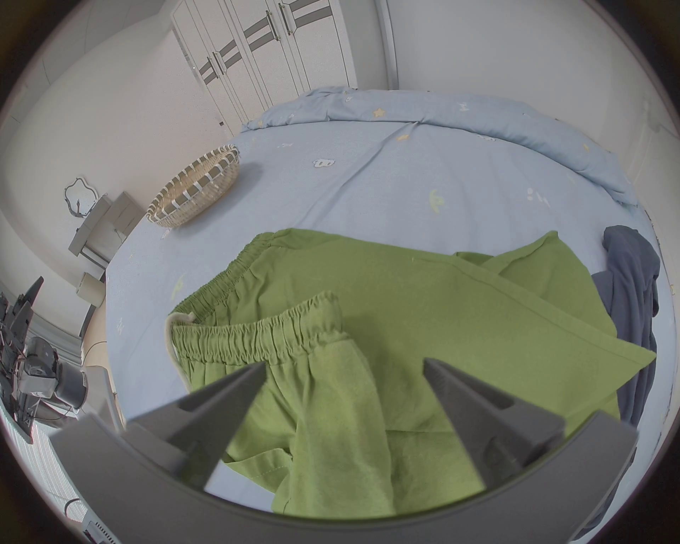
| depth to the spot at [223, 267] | 240 millimeters |
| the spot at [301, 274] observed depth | 163 millimeters |
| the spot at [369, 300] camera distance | 135 millimeters |
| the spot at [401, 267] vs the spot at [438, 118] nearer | the spot at [401, 267] |
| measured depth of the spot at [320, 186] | 292 millimeters |
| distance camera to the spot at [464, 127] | 341 millimeters |
